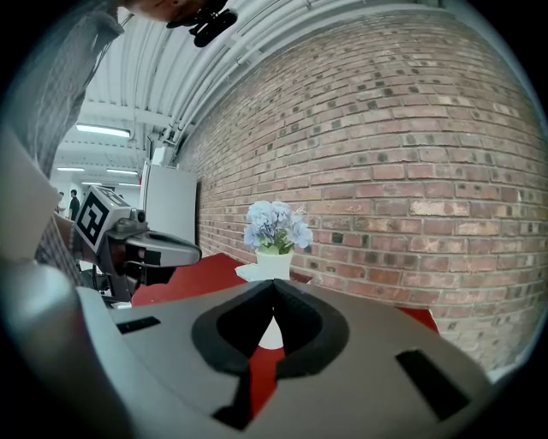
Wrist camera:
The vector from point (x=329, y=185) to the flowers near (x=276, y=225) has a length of 368 mm.
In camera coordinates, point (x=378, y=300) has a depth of 339 mm.
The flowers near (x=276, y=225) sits 209 mm from the camera.
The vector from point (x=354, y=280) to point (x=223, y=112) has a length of 1706 mm.
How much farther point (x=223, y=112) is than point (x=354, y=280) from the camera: 677 mm.
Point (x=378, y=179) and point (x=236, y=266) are 812 mm apart.
